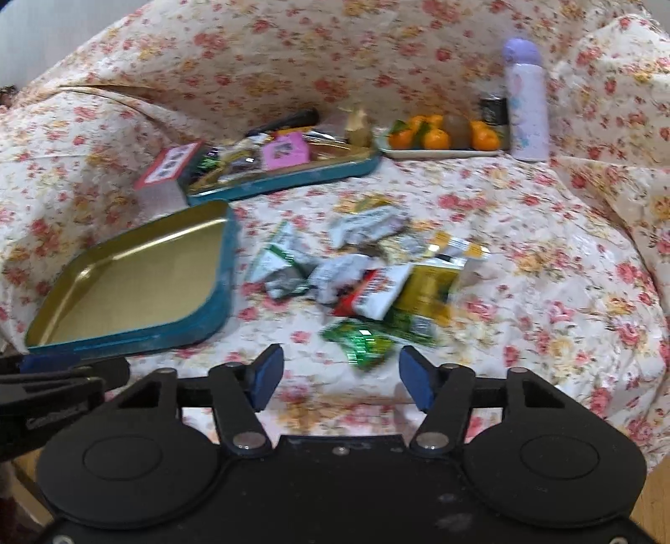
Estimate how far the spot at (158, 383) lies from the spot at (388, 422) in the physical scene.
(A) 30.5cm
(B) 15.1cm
(B)
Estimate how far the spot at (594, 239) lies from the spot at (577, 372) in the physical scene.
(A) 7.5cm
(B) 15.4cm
(B)
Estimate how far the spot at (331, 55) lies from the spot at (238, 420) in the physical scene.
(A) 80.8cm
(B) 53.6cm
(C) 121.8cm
(B)
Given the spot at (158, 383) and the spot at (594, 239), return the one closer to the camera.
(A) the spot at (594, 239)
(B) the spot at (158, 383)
(B)
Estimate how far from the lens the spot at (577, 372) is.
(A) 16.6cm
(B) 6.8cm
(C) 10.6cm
(A)
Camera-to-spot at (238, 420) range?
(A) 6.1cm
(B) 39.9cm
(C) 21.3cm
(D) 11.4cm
(A)
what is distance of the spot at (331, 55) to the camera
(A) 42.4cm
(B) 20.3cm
(A)
